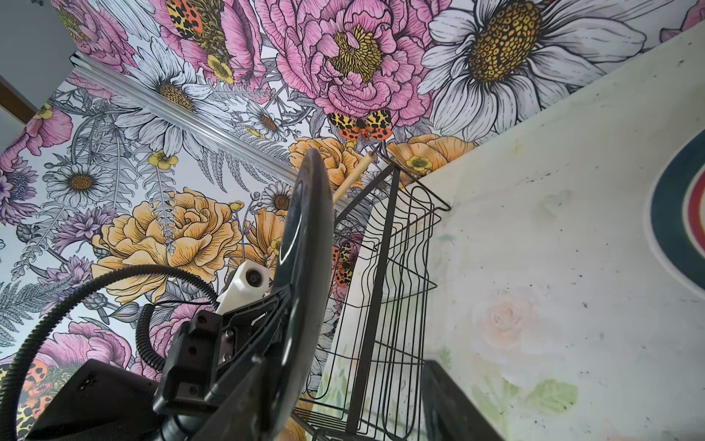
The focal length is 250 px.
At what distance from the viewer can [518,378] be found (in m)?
0.287

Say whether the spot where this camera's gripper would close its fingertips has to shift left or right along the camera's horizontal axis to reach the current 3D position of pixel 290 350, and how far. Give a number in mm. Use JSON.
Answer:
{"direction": "left", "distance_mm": 18}

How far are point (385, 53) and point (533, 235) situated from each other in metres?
0.353

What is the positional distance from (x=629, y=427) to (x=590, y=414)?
2.6 cm

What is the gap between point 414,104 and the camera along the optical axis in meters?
0.483

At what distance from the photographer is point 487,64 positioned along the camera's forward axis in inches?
14.92

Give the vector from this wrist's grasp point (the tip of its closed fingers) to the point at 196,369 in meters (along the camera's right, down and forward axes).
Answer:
(-0.111, 0.045, 0.091)

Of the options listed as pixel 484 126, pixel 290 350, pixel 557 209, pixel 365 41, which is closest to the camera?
pixel 290 350

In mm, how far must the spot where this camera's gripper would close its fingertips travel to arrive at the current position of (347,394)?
582

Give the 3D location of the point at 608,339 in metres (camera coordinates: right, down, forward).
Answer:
(0.251, 0.093, 0.234)

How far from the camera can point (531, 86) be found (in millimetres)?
386

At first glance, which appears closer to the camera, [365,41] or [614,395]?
[614,395]

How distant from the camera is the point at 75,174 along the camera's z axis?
0.646m

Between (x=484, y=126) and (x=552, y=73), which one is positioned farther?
(x=484, y=126)

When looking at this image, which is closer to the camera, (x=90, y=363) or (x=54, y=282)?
(x=90, y=363)

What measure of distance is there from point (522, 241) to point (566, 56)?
0.804 feet

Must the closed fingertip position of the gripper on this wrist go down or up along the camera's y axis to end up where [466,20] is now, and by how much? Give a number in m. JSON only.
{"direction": "up", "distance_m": 0.327}

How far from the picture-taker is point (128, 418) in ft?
0.638

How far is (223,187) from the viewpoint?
78.4 centimetres

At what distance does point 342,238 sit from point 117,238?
655mm

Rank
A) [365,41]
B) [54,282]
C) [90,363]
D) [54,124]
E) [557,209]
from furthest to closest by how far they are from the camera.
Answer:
[54,124], [54,282], [365,41], [557,209], [90,363]

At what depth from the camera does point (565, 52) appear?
0.337 meters

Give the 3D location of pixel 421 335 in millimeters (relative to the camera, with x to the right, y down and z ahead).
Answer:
(137, 172, 446)

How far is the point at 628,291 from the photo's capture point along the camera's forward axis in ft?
0.771

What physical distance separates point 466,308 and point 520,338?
0.293ft

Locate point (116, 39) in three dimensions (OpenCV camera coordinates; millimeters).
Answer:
(-550, -439, 595)

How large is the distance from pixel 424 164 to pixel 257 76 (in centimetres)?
43.7
